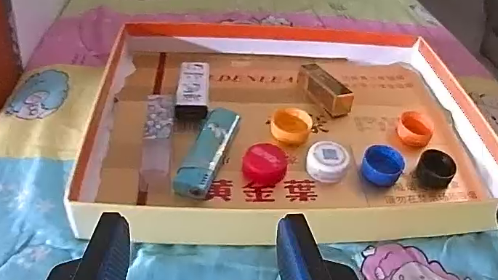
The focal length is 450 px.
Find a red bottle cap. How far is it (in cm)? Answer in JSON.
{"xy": [264, 163], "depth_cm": 29.4}
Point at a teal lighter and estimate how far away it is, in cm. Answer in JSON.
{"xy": [204, 160], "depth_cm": 29.3}
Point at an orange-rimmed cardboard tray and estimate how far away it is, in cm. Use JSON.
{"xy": [394, 74], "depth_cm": 41.5}
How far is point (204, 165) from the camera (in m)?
0.29
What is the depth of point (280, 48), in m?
0.43
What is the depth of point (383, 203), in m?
0.28
